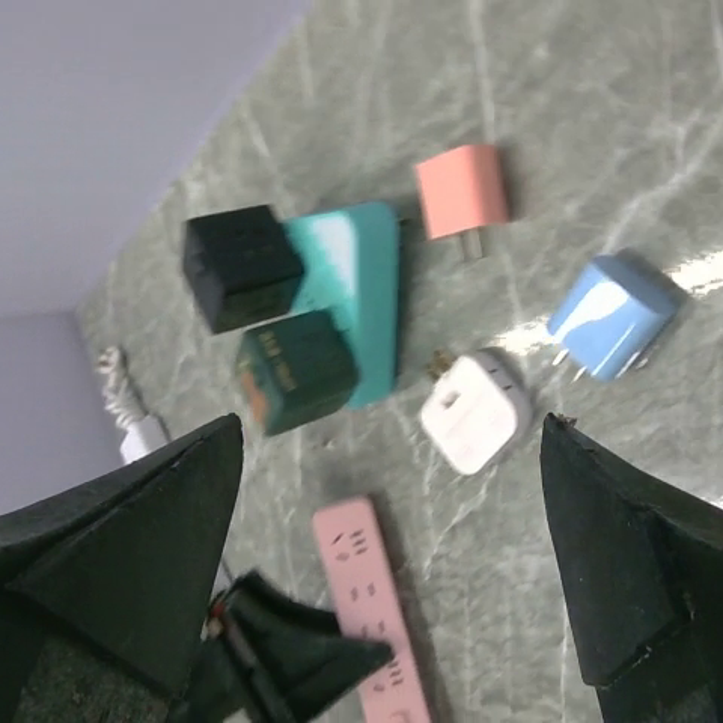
If the arm was aimed at the white plug at 473,410 but stopped at the blue plug at 613,314, on which side of its target did it miss, left or right?
a) left
b) right
b) right
Suppose the robot spins its wrist half a turn around the camera's viewing axis. Would the white plug at 473,410 then appear right or left of the blue plug at 613,314?
a) left
b) right
b) right
